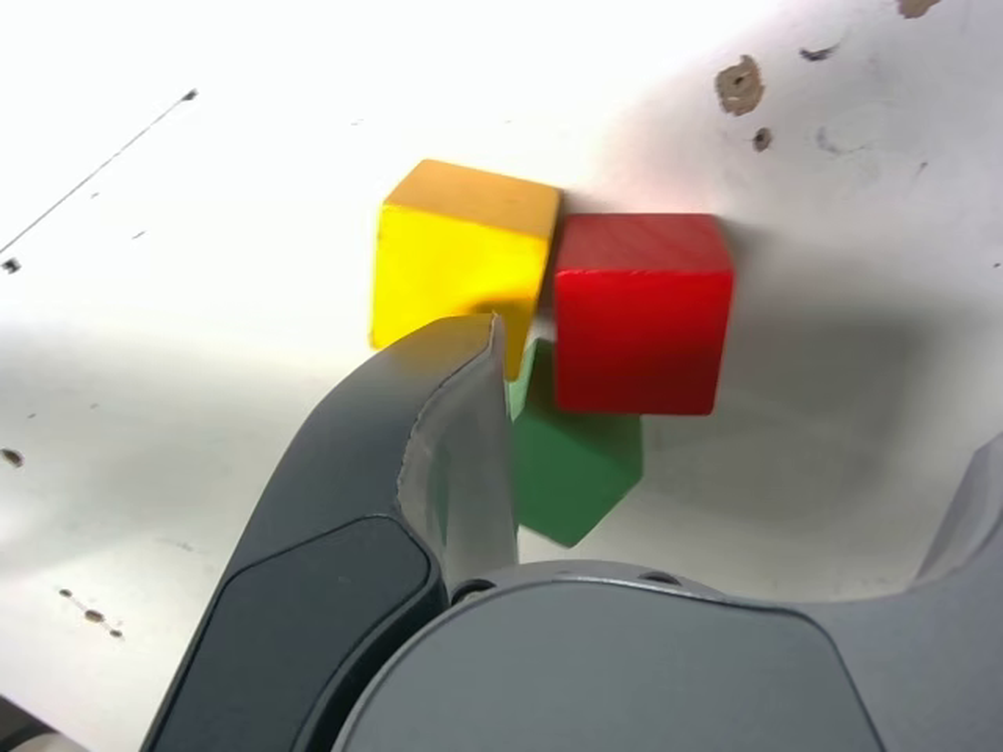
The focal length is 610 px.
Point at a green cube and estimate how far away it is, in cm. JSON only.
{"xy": [572, 464], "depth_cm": 16.9}
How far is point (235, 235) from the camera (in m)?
0.192
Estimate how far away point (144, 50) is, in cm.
16.5
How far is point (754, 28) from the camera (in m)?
0.141
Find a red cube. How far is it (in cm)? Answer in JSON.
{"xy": [644, 310], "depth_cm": 14.0}
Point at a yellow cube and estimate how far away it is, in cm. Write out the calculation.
Location: (463, 259)
Edge pixels: (374, 247), (540, 286)
Apparent span = √((540 − 374)² + (286 − 247)²) = 171 px
Actual span ≈ 4.0 cm
Distance from the camera = focal length × actual span ÷ apparent span = 610 × 4.0 ÷ 171 = 14.3 cm
